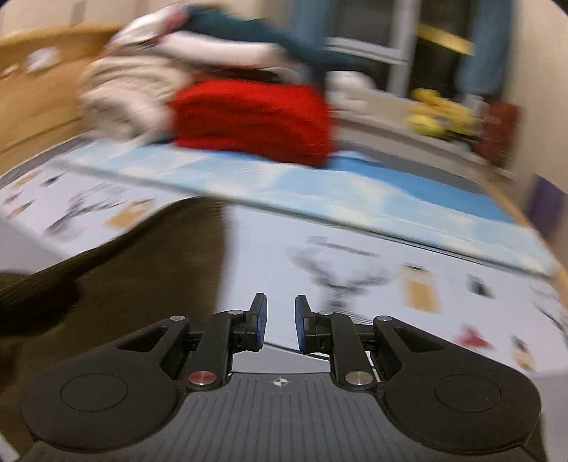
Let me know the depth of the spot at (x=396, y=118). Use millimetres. ~1162 millimetres
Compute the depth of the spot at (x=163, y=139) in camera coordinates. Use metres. ~0.881 metres
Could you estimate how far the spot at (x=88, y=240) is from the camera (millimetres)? ~410 millimetres
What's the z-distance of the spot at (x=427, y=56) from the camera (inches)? ~56.5 inches
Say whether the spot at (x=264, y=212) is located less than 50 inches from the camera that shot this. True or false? true
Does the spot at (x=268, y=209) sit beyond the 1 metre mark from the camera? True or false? false
